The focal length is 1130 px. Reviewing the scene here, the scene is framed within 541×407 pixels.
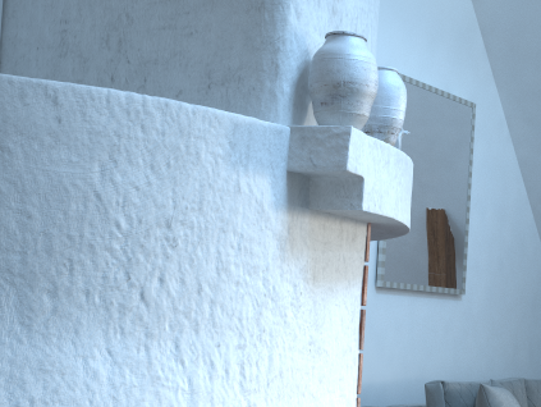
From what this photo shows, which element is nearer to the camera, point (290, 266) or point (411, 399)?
point (290, 266)

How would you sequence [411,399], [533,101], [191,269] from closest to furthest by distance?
1. [191,269]
2. [411,399]
3. [533,101]

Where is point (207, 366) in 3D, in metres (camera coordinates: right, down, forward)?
(-0.16, 0.43, 2.99)

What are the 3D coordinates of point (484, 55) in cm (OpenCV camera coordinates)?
(135, -93, 715)

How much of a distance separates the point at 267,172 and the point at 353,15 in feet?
2.45

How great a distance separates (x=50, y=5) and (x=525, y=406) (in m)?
3.57

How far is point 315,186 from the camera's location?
334cm

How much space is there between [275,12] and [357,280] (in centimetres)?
90

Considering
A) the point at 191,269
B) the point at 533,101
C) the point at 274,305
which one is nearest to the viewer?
the point at 191,269

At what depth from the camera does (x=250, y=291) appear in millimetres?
3129

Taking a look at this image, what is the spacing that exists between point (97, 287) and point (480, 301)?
15.2 feet

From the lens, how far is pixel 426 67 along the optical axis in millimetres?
6594

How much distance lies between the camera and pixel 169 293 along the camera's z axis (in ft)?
9.67

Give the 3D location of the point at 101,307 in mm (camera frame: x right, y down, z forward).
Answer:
(-415, 259, 2843)

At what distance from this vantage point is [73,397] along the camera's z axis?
2.73 metres

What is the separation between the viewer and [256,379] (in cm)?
311

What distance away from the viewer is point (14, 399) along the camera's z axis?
105 inches

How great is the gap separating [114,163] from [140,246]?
0.22 meters

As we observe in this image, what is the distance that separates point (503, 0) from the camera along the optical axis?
6.90m

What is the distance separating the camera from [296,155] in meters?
3.25

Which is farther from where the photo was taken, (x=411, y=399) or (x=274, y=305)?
(x=411, y=399)

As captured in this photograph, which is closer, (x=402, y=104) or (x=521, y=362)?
(x=402, y=104)

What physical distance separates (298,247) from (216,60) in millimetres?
605
